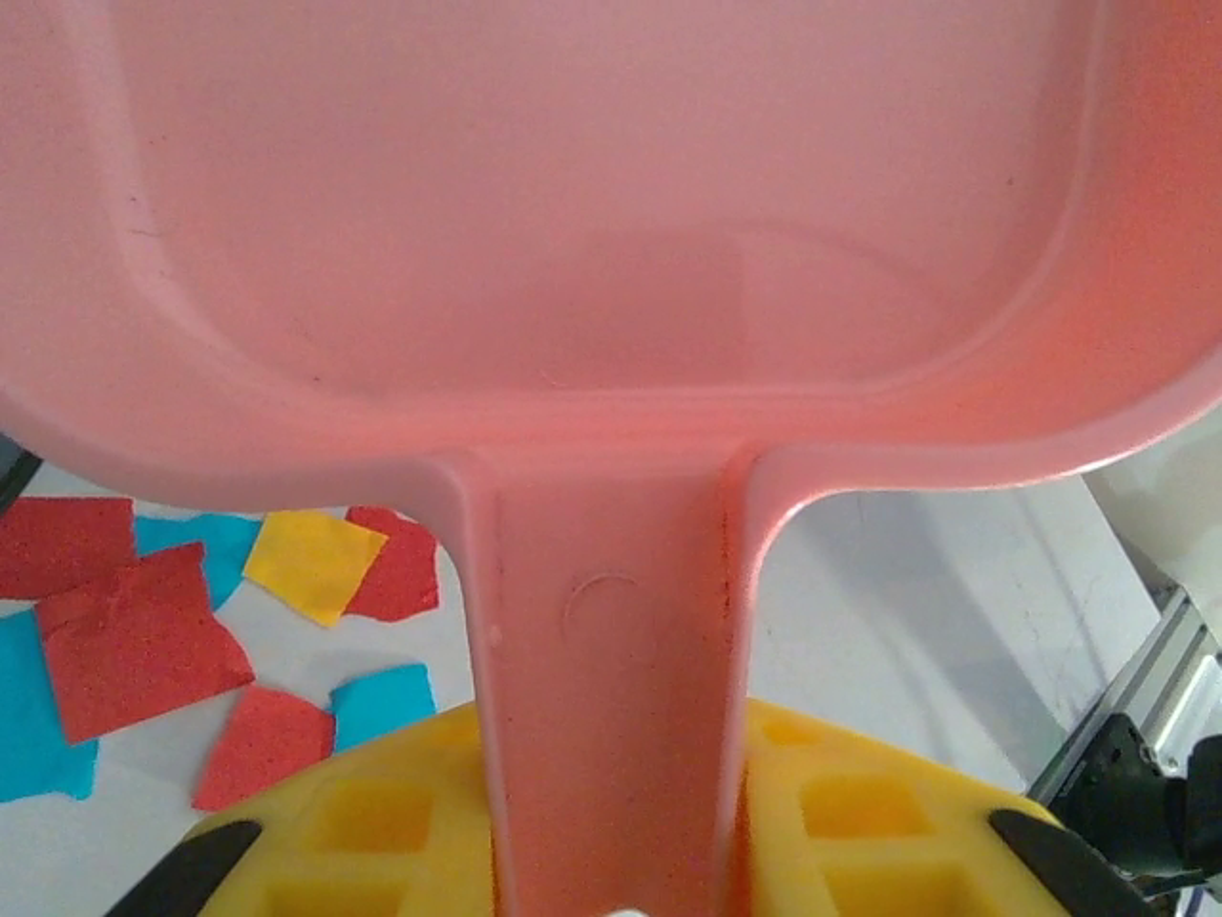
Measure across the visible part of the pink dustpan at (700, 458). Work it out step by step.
Actual size ≈ 8.8 cm
Endpoints: (50, 458), (1108, 458)
Size in pixels = 1108 - 50 = 1058 px
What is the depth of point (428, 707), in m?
0.348
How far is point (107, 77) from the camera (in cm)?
8.8
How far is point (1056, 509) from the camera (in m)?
0.677
